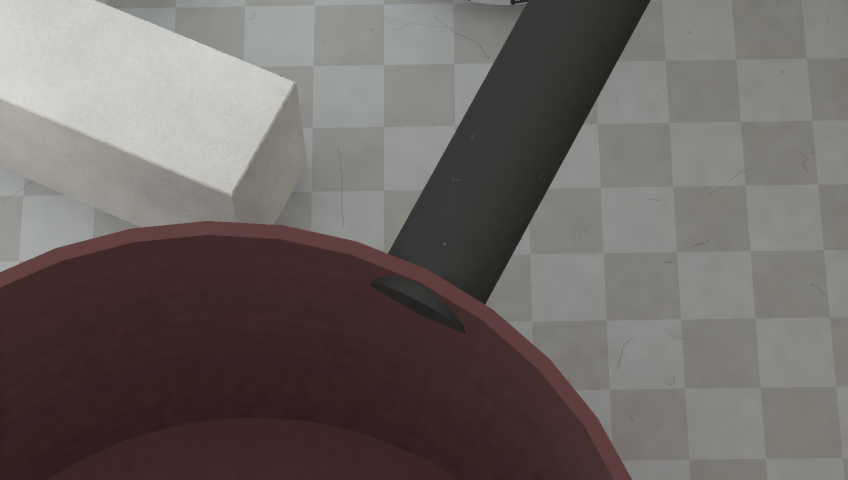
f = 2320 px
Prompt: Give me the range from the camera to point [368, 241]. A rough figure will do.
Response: Approximately 0.55 metres

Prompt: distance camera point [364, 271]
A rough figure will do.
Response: Approximately 0.45 metres

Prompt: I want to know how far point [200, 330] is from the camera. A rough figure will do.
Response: Approximately 0.49 metres

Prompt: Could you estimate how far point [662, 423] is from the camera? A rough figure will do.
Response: Approximately 0.53 metres

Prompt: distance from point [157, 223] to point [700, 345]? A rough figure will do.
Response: Approximately 0.13 metres

